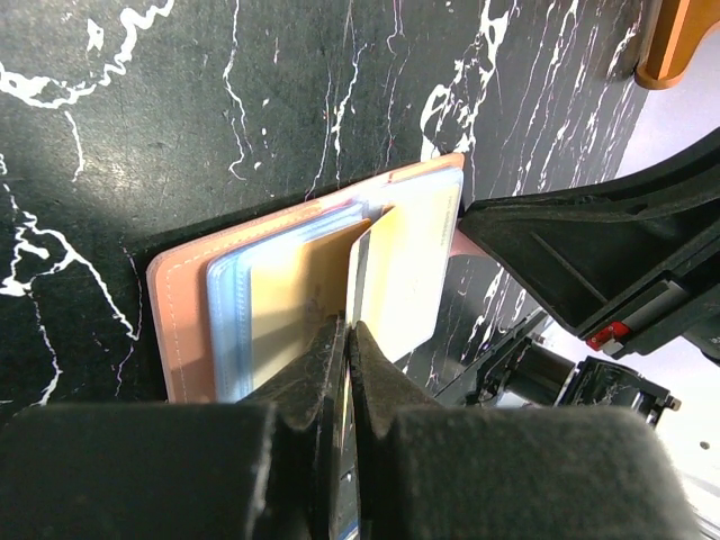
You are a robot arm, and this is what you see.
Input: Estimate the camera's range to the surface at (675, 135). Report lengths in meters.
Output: Close to 0.585 m.
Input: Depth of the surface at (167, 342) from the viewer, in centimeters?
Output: Maybe 11.5 cm.
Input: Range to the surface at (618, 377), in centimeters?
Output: It's 42.4 cm away.
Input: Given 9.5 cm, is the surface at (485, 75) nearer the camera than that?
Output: no
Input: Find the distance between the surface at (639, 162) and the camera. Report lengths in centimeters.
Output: It's 61.2 cm away.
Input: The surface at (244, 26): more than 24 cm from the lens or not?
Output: no
